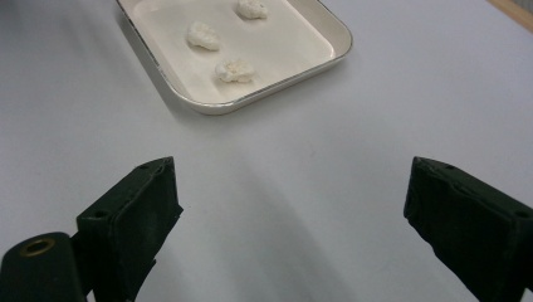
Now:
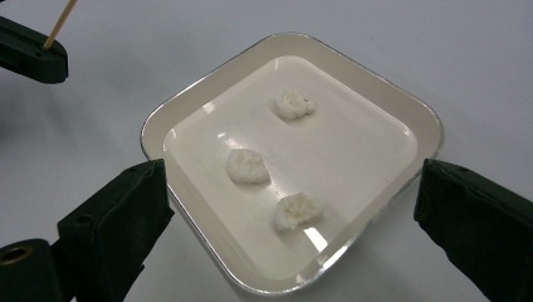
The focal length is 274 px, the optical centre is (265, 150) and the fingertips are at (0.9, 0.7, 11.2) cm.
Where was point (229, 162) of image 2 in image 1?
[189, 29]
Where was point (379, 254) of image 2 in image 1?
[286, 113]
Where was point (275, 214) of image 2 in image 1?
[217, 67]
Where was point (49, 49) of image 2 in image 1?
out of view
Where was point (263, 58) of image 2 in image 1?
out of view
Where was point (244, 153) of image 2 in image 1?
[203, 25]
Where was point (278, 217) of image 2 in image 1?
[218, 68]
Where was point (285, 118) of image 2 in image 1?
[242, 16]
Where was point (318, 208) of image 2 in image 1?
[251, 69]
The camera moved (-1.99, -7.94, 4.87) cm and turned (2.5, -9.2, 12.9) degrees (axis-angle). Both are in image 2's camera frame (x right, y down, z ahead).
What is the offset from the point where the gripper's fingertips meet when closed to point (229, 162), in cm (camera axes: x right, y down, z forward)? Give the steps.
Same point in image 1: (189, 29)
Lens distortion: small
Without the rotation = (189, 29) rotated by (-2.5, 9.2, -12.9) degrees = (213, 61)
Shift in y = 61 − 162 = -101 px
Pixels from centre = 61 − 150 = -89 px
Depth = (focal length × move down − pixels from centre × move ahead) / shift = (274 × (-7.94) − (-89) × 4.87) / (-101) = (-2175.56 − (-433.43)) / (-101) = -1742.13 / (-101) = 17.2 cm
Right of the camera = (x − centre x) × depth / focal length = (229 − 265) × 17.2 / 274 = -2.3 cm
Down from the camera = (y − centre y) × depth / focal length = (162 − 150) × 17.2 / 274 = 0.8 cm
Offset = (right, down, depth) − fingertips = (-2.3, 0.8, 17.2) − (0.9, 0.7, 11.2) = (-3.2, 0.1, 6.0) cm
If I closed now, would that point be between the fingertips? no
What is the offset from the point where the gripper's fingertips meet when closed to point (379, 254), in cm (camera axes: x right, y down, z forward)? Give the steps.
Same point in image 1: (286, 113)
Lens distortion: small
Without the rotation = (286, 113) rotated by (-2.5, 9.2, -12.9) degrees = (323, 116)
Shift in y = 116 − 254 = -138 px
Pixels from centre = 116 − 150 = -34 px
Depth = (focal length × move down − pixels from centre × move ahead) / shift = (274 × (-7.94) − (-34) × 4.87) / (-138) = (-2175.56 − (-165.58)) / (-138) = -2009.98 / (-138) = 14.6 cm
Right of the camera = (x − centre x) × depth / focal length = (379 − 265) × 14.6 / 274 = 6.1 cm
Down from the camera = (y − centre y) × depth / focal length = (254 − 150) × 14.6 / 274 = 5.5 cm
Offset = (right, down, depth) − fingertips = (6.1, 5.5, 14.6) − (0.9, 0.7, 11.2) = (5.2, 4.8, 3.4) cm
If I closed now, would that point be between the fingertips? no
